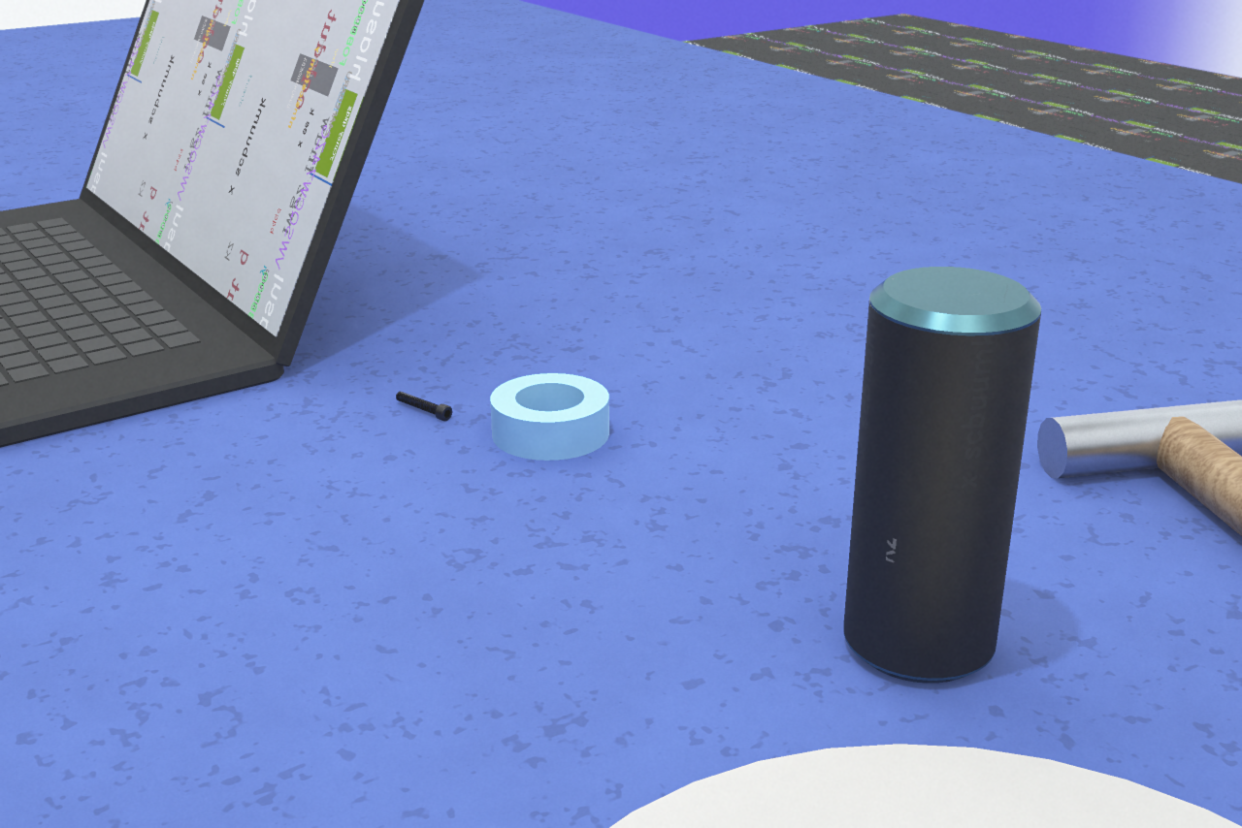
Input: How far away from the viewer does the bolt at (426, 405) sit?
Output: I'd say 67.0 cm.
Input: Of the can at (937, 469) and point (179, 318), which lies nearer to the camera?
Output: Pretty sure it's the can at (937, 469).
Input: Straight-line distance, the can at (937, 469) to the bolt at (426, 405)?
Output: My estimate is 30.2 cm.
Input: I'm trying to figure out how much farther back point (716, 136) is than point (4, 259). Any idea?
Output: 32.9 cm behind.
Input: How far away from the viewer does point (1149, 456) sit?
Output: The camera is 60.6 cm from point (1149, 456).
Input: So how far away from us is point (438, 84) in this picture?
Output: The camera is 136.0 cm from point (438, 84).
